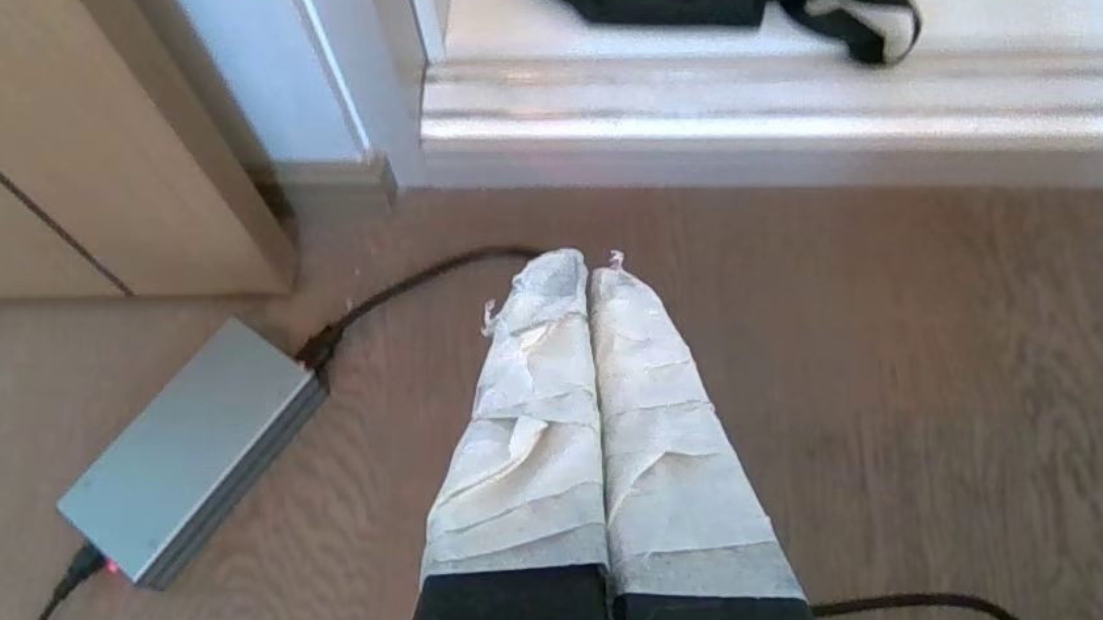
**Question:** To centre the grey power adapter, which direction would be counterproductive to pan, left or right?
A) left
B) right
**Answer:** B)

**Question:** Which direction of camera yaw, right or left, would bring the grey power adapter closer to the middle of the image?
A) left
B) right
**Answer:** A)

